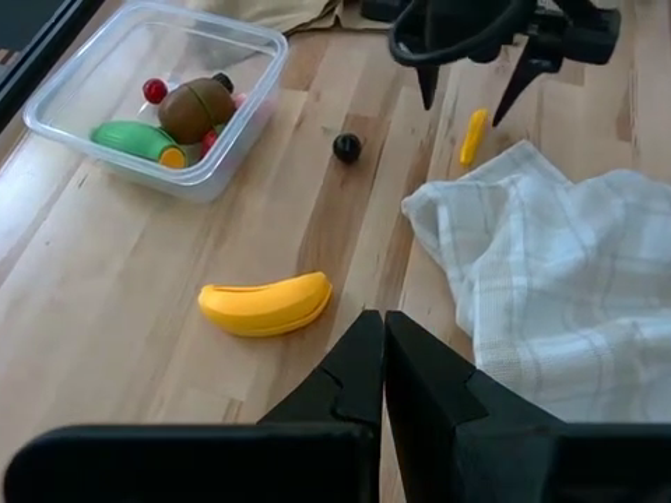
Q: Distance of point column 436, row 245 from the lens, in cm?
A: 34.8 centimeters
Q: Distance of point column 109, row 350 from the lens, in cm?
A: 33.9 centimeters
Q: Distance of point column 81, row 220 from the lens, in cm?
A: 39.1 centimeters
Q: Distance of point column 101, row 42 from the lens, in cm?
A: 40.8 centimeters
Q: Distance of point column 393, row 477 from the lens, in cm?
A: 29.2 centimeters
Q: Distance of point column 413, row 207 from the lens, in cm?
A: 35.1 centimeters
